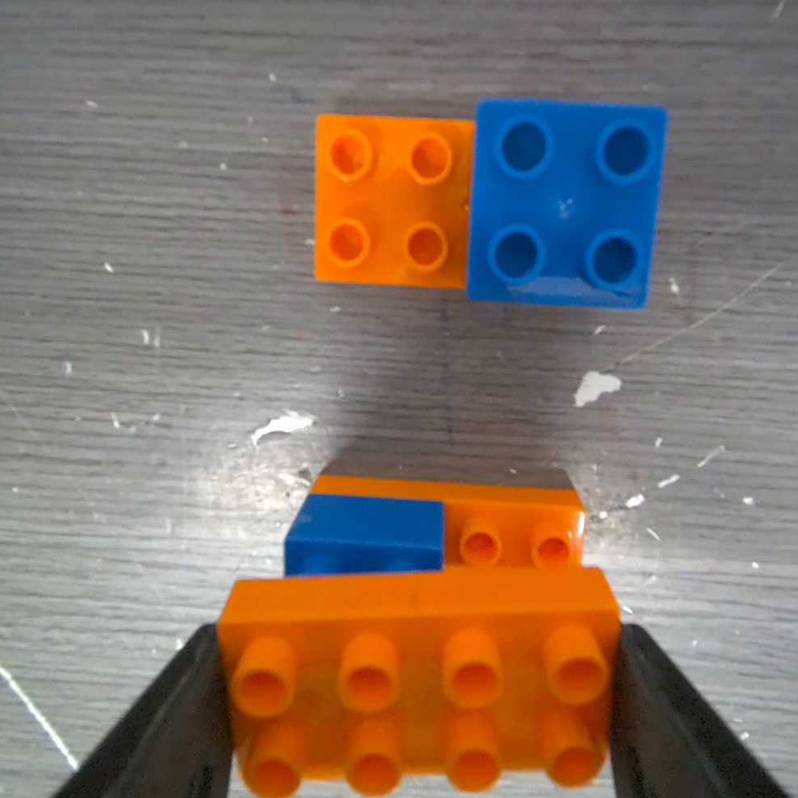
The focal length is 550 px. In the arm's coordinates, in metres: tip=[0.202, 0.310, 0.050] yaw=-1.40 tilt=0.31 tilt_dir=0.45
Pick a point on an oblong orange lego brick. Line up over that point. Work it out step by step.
Oblong orange lego brick: at (416, 679)
Where the gripper would land: (439, 649)
Gap right in the picture ≈ -0.002 m
Gap up in the picture ≈ 0.004 m
Picture right, in the arm's axes = (cos(yaw), sin(yaw)) = (cos(-1.40), sin(-1.40)) = (0.170, -0.985)
Picture up, in the arm's axes = (-sin(yaw), cos(yaw)) = (0.985, 0.170)
Move = gap right * picture right + gap up * picture up = -0.002 * (0.170, -0.985) + 0.004 * (0.985, 0.170) = (0.004, 0.003) m
Goal = tip + move = (0.202, 0.310) + (0.004, 0.003) = (0.206, 0.313) m
Distance to move = sqrt(0.004^2 + 0.003^2) = 0.005 m
Lined up before the move (within 0.02 m)? 0.005 < 0.02, so yes
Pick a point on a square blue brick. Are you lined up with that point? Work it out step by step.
Square blue brick: at (567, 204)
Where the gripper would land: (439, 649)
Gap right in the picture ≈ 0.020 m
Gap up in the picture ≈ 0.072 m
Picture right, in the arm's axes = (cos(yaw), sin(yaw)) = (cos(-1.40), sin(-1.40)) = (0.170, -0.985)
Picture up, in the arm's axes = (-sin(yaw), cos(yaw)) = (0.985, 0.170)
Move = gap right * picture right + gap up * picture up = 0.020 * (0.170, -0.985) + 0.072 * (0.985, 0.170) = (0.074, -0.007) m
Goal = tip + move = (0.202, 0.310) + (0.074, -0.007) = (0.276, 0.303) m
Distance to move = sqrt(0.074^2 + (-0.007)^2) = 0.074 m
Lined up (within 0.02 m)? 0.074 >= 0.02, so no
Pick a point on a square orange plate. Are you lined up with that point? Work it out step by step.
Square orange plate: at (392, 200)
Where the gripper would land: (439, 649)
Gap right in the picture ≈ -0.012 m
Gap up in the picture ≈ 0.073 m
Picture right, in the arm's axes = (cos(yaw), sin(yaw)) = (cos(-1.40), sin(-1.40)) = (0.170, -0.985)
Picture up, in the arm's axes = (-sin(yaw), cos(yaw)) = (0.985, 0.170)
Move = gap right * picture right + gap up * picture up = -0.012 * (0.170, -0.985) + 0.073 * (0.985, 0.170) = (0.070, 0.024) m
Goal = tip + move = (0.202, 0.310) + (0.070, 0.024) = (0.272, 0.334) m
Distance to move = sqrt(0.070^2 + 0.024^2) = 0.074 m
Lined up (within 0.02 m)? 0.074 >= 0.02, so no
